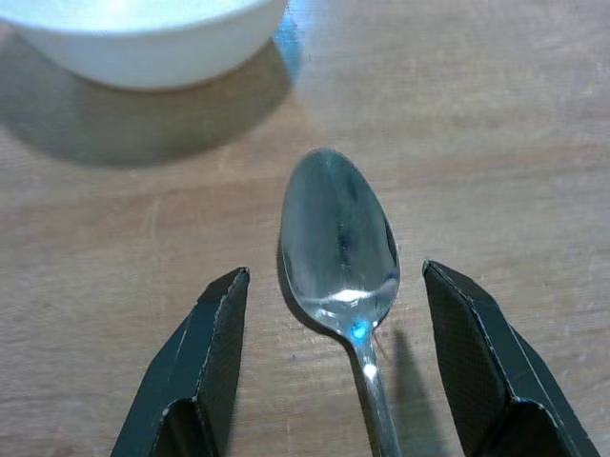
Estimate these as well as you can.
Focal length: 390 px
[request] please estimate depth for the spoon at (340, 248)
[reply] 12.1 cm
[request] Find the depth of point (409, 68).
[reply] 17.4 cm
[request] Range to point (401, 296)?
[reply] 12.4 cm
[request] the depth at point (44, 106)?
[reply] 15.4 cm
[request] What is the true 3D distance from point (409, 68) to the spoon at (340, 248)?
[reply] 10.0 cm
